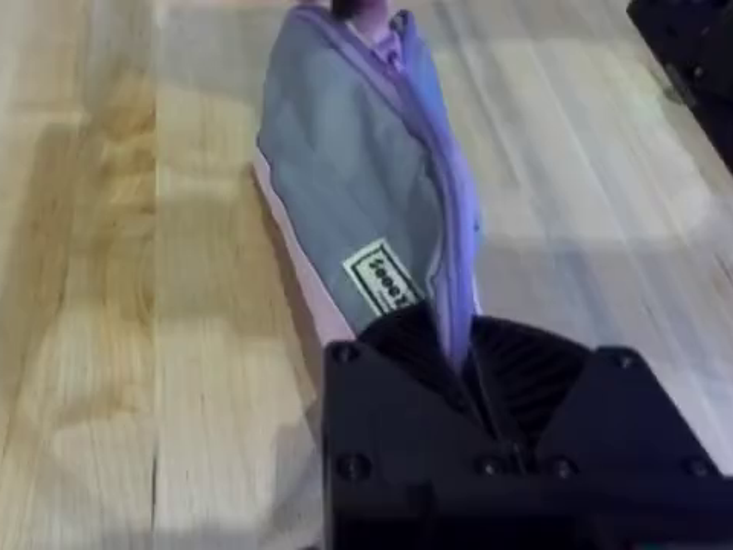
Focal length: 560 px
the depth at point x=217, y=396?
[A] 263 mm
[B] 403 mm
[A] 263 mm
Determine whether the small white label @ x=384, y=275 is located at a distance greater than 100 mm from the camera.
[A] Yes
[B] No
[A] Yes
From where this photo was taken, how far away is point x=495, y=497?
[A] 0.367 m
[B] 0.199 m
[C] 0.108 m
[C] 0.108 m
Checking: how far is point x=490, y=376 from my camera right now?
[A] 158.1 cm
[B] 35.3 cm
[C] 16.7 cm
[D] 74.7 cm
[C] 16.7 cm
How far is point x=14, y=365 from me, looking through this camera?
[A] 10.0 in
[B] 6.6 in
[A] 10.0 in
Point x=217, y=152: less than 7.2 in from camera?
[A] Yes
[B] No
[B] No
